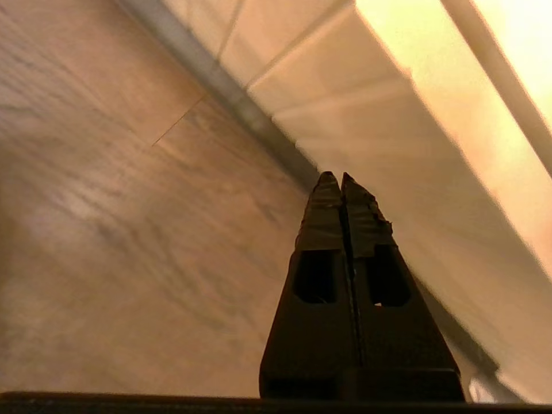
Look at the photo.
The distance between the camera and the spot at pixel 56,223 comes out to 18.0 in.
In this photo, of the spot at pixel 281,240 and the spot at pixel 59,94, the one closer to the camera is the spot at pixel 59,94.
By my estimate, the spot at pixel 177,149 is 18.7 in from the camera.
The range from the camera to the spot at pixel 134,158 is 18.3 in.
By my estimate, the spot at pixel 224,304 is 20.6 in from the camera.
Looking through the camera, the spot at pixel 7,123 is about 16.9 in away.
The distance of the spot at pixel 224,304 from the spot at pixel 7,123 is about 13.1 in.
